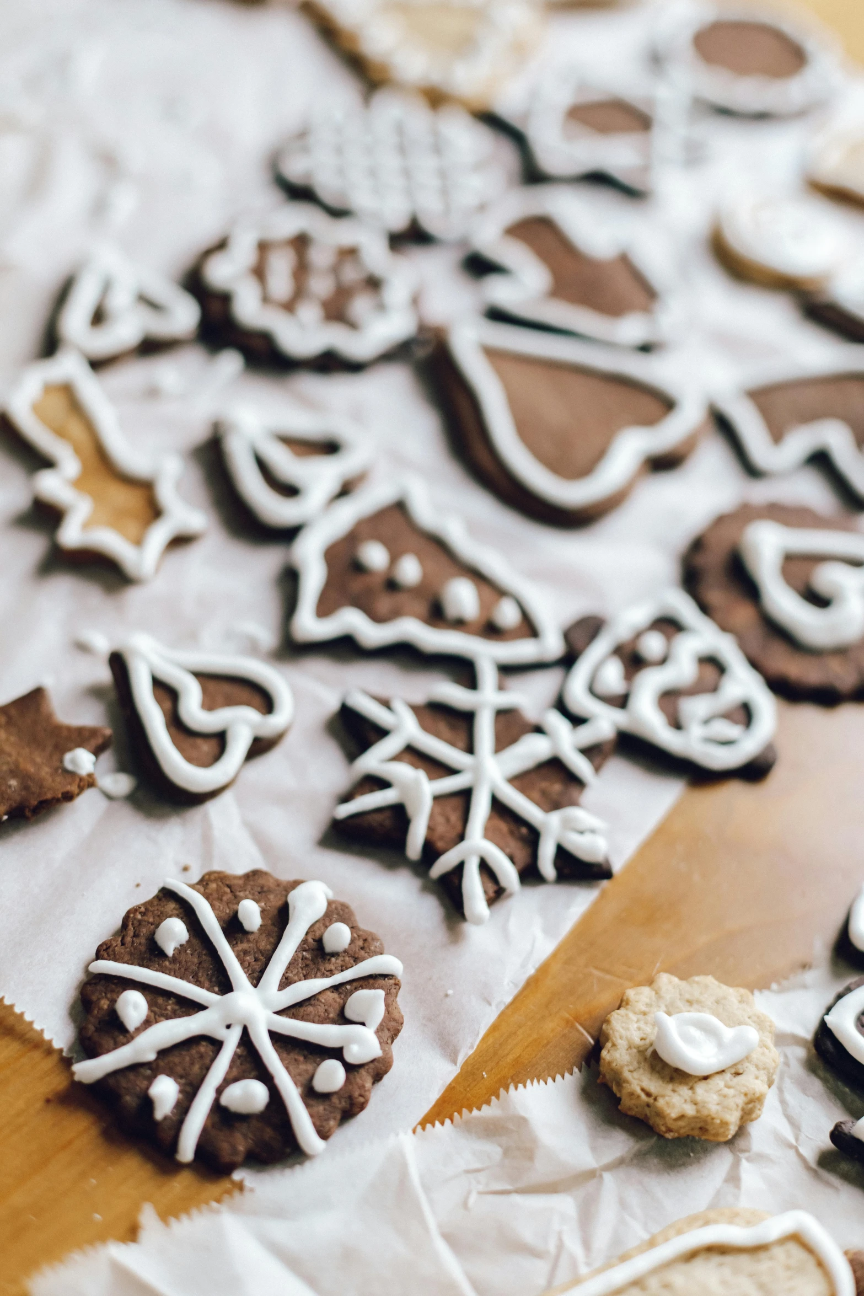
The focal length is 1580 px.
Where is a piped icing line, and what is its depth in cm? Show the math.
Position in the image: (243, 1013)
Endpoints: (75, 1078), (397, 959)
Span in the image = √((397 - 75)² + (1078 - 959)²) = 343 px
Physical span ≈ 6.9 cm
Depth = focal length × physical span / span in the image = 1580 × 6.9 / 343 = 31.8 cm
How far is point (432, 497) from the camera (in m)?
0.422
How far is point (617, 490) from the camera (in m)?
0.419
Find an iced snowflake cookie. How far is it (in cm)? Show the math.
Position in the image: (239, 1017)
Endpoints: (86, 1049), (397, 986)
Span in the image = √((397 - 86)² + (1049 - 986)²) = 317 px
Physical span ≈ 6.4 cm
Depth = focal length × physical span / span in the image = 1580 × 6.4 / 317 = 31.9 cm
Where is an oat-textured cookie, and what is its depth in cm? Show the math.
Position in the image: (675, 1083)
Endpoints: (606, 1020), (765, 1099)
Span in the image = √((765 - 606)² + (1099 - 1020)²) = 178 px
Physical span ≈ 3.6 cm
Depth = focal length × physical span / span in the image = 1580 × 3.6 / 178 = 32.0 cm
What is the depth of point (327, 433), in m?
0.419
